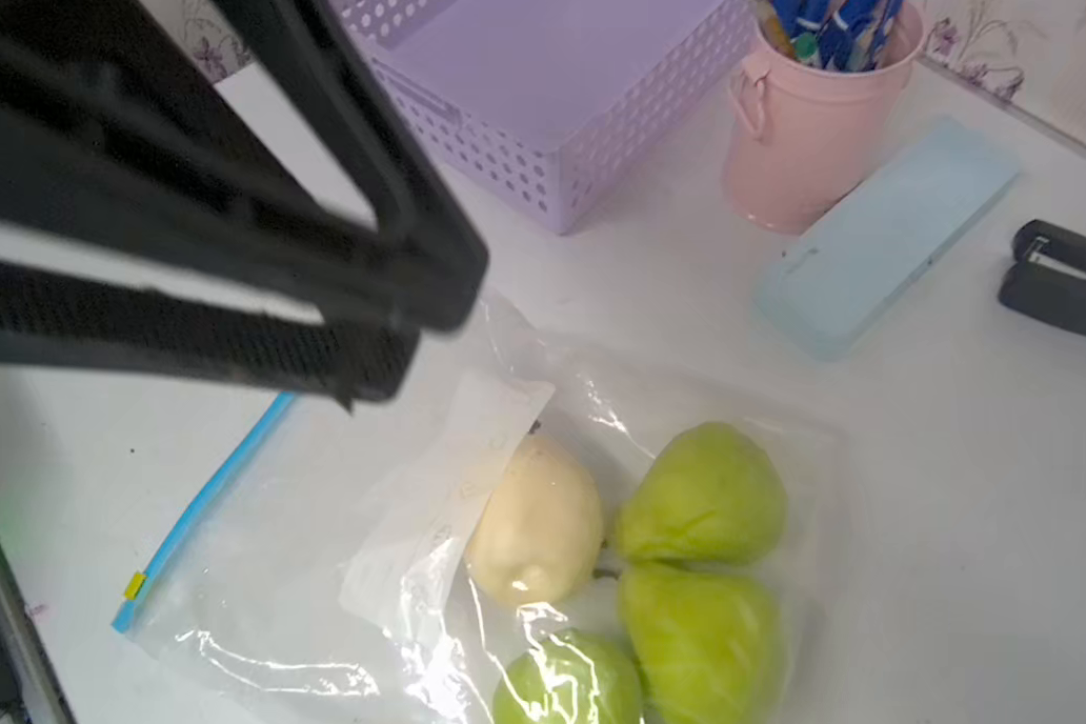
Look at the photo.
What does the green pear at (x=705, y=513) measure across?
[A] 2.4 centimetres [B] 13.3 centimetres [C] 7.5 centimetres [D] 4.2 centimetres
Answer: [C]
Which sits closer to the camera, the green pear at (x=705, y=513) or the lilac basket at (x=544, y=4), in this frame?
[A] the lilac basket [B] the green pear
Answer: [B]
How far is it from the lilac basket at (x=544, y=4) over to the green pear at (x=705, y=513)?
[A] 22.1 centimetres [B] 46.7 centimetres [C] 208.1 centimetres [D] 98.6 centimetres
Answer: [B]
